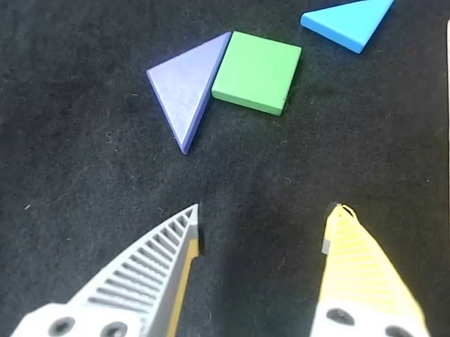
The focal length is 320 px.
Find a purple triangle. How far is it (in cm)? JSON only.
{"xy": [181, 87], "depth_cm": 16.5}
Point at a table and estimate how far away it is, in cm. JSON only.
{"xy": [70, 210], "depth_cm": 16.4}
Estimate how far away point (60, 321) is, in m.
0.07
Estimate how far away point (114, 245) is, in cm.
16.0
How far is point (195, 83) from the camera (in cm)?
16.4
